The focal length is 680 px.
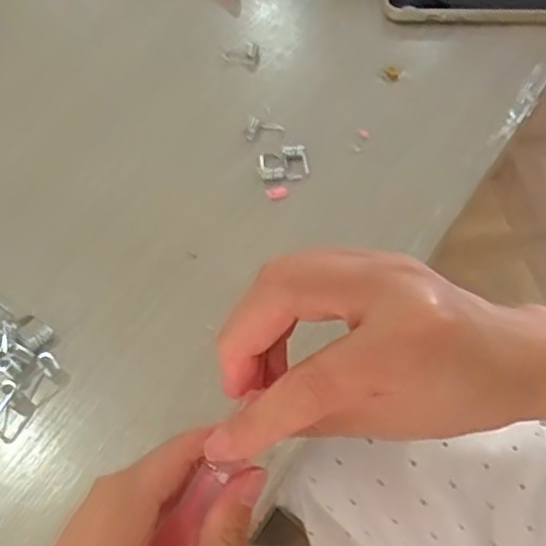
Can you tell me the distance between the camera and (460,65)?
1.490ft

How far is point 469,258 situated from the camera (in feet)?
4.121

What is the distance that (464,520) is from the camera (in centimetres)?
36.0

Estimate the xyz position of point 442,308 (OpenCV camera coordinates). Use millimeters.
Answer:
(51, 11, 205)

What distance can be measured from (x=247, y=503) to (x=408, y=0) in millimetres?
445

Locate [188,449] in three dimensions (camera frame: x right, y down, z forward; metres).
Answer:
(-0.027, 0.056, 0.215)

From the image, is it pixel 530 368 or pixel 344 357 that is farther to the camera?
pixel 530 368

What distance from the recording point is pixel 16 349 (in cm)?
33.6

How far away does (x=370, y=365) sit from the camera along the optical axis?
0.198 metres

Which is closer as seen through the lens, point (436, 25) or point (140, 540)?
point (140, 540)

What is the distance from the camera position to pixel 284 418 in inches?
7.94

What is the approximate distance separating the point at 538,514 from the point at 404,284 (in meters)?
0.233

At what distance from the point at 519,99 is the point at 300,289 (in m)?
0.294

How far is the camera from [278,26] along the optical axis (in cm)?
47.9

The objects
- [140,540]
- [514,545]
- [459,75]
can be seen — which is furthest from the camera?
[459,75]

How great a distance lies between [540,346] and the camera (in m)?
0.243

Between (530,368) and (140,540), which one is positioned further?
(530,368)

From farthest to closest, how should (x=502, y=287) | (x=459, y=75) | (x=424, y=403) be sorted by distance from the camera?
(x=502, y=287), (x=459, y=75), (x=424, y=403)

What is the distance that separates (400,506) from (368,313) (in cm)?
20.0

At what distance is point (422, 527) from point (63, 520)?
7.48 inches

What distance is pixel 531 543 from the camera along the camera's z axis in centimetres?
37.0

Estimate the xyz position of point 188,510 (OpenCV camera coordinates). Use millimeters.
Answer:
(-28, 78, 222)

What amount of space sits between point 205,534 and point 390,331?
8.6cm
